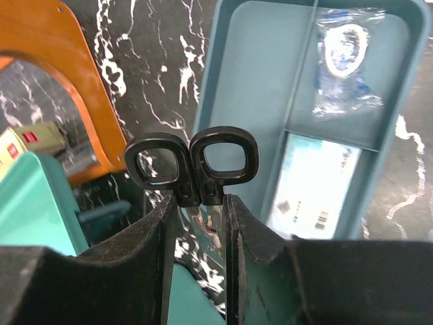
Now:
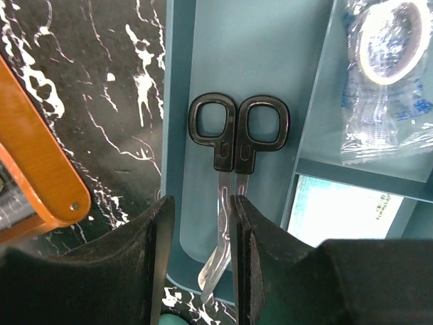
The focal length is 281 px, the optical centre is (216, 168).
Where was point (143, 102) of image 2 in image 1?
[183, 86]
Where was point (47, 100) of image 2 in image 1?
[115, 83]
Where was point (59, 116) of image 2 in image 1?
[121, 95]
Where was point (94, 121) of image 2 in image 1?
[145, 99]
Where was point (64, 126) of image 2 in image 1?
[122, 102]
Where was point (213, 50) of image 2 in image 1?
[236, 54]
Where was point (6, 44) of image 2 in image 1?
[95, 44]
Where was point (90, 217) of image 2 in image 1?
[126, 176]
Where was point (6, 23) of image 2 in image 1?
[99, 31]
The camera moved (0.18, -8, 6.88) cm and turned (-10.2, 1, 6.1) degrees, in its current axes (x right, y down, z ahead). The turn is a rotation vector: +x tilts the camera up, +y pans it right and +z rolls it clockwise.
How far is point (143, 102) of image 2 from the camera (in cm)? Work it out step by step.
Match in image 1: (183, 86)
Lens distortion: small
Corrected for the turn = (183, 86) rotated by (10.2, -1, -6.1) degrees = (164, 33)
Parallax in y = 33 - 102 = -69 px
Pixels from centre = 33 - 168 = -135 px
Depth = (focal length * move down - pixels from centre * move ahead) / parallax = (281 * (-8) - (-135) * 6.88) / (-69) = (-2248 - (-928.8)) / (-69) = -1319.2 / (-69) = 19.1 cm
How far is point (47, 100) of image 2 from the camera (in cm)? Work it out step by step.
Match in image 1: (115, 83)
Lens distortion: small
Corrected for the turn = (115, 83) rotated by (10.2, -1, -6.1) degrees = (90, 37)
Parallax in y = 37 - 100 = -63 px
Pixels from centre = 37 - 168 = -131 px
Depth = (focal length * move down - pixels from centre * move ahead) / parallax = (281 * (-8) - (-131) * 6.88) / (-63) = (-2248 - (-901.28)) / (-63) = -1346.72 / (-63) = 21.4 cm
